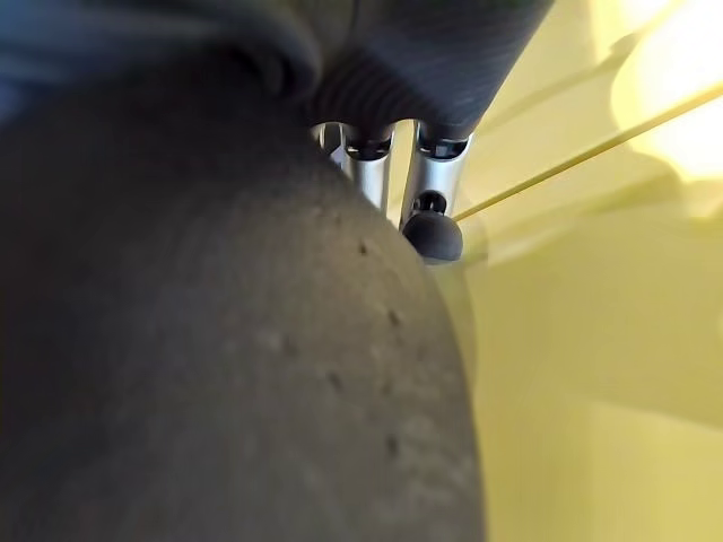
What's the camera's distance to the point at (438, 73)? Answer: 2.9 in.
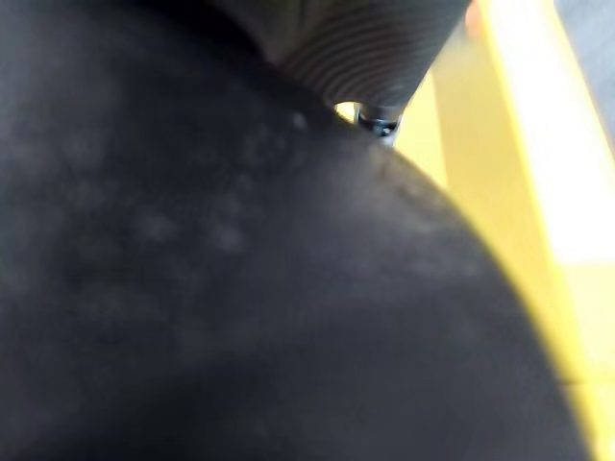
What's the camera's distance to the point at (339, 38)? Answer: 3.2 in.
